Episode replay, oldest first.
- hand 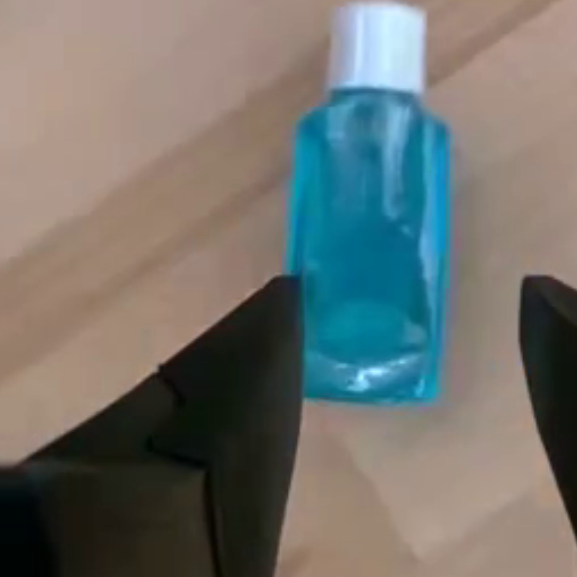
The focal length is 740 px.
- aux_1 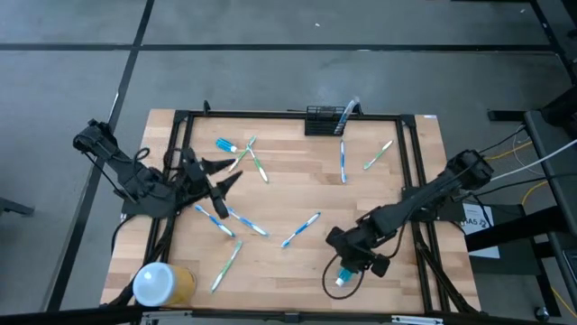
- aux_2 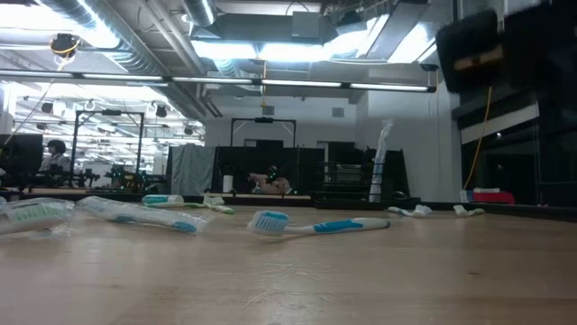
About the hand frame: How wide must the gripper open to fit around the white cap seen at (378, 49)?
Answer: about 2.1 centimetres
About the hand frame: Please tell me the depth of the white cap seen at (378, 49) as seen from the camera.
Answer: about 16.8 centimetres
